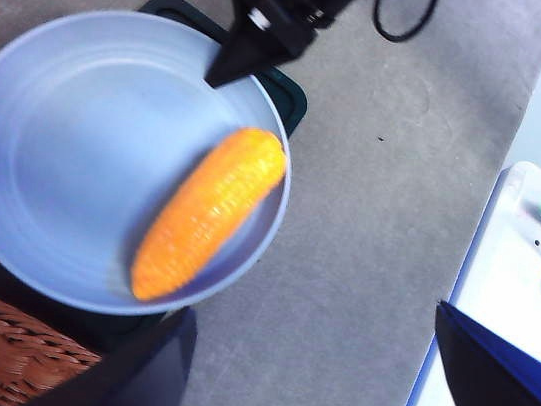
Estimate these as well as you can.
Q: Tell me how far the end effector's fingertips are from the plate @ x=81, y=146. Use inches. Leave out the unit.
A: 9.9
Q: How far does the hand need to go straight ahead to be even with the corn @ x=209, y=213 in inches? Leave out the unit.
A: 6.8
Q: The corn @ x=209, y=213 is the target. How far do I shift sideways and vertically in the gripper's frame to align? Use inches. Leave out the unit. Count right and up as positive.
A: -2.8, -1.4
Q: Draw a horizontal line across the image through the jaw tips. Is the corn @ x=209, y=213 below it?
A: no
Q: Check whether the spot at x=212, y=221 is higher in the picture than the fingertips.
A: yes
